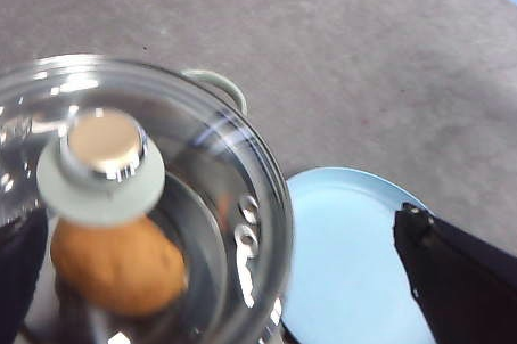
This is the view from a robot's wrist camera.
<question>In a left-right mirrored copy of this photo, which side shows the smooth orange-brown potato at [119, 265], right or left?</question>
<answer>right</answer>
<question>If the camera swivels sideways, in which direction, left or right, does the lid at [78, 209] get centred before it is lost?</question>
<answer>left</answer>
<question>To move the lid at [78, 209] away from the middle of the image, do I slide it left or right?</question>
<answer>left</answer>
